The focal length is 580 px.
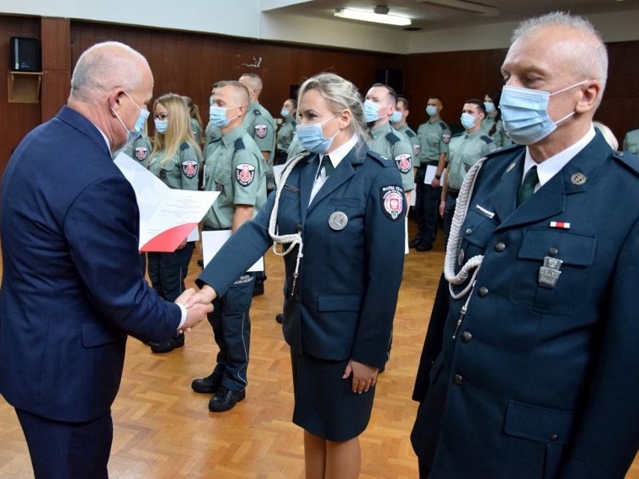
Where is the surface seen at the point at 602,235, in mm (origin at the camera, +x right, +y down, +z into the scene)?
(594, -9, 1239)

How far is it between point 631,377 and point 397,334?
10.9 ft

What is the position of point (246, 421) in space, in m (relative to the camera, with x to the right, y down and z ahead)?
(-0.40, 0.98, 3.14)

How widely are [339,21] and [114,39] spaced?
3.75m

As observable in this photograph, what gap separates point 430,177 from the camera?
7314 millimetres

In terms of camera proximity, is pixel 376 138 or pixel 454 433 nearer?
pixel 454 433

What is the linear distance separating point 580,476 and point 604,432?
4.3 inches

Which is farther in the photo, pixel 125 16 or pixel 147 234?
pixel 125 16

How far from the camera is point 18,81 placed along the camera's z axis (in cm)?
776

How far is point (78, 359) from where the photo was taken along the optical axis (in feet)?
5.40

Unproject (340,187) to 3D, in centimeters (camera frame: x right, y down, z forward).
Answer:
(7, -18, 197)

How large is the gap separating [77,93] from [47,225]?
1.35 ft

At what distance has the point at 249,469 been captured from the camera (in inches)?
107

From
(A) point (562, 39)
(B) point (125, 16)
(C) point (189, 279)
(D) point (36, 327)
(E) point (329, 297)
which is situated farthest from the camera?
(B) point (125, 16)

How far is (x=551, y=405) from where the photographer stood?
1.31 meters

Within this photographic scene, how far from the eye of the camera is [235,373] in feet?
10.9

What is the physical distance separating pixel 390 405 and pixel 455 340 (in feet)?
6.61

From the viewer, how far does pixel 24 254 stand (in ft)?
5.15

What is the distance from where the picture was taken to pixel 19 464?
8.61 ft

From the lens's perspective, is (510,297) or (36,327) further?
(36,327)

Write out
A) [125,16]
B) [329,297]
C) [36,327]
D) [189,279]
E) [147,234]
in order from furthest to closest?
1. [125,16]
2. [189,279]
3. [147,234]
4. [329,297]
5. [36,327]

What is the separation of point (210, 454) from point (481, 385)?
1.82m

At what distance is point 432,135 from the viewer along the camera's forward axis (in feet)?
27.1
